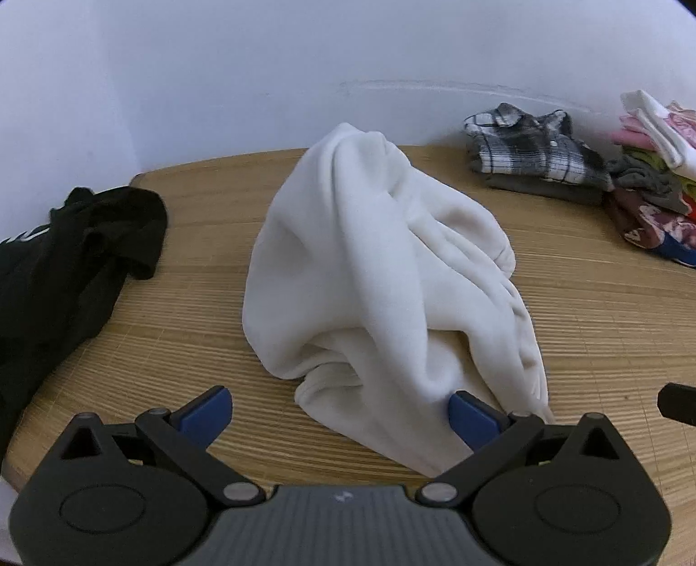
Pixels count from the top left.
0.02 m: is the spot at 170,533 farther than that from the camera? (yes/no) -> Yes.
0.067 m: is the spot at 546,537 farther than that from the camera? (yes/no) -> No.
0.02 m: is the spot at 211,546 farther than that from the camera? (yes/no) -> Yes.
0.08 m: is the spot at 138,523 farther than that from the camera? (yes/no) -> No.
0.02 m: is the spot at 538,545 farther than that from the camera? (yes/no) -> Yes.
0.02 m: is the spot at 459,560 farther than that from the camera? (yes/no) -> Yes.
